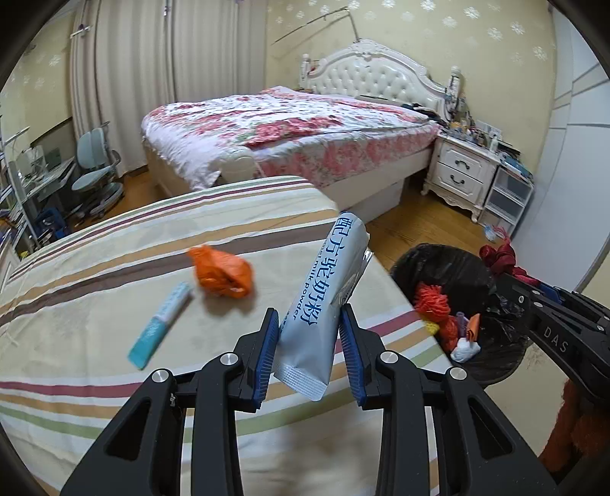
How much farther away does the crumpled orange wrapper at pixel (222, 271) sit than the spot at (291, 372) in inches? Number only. 3.5
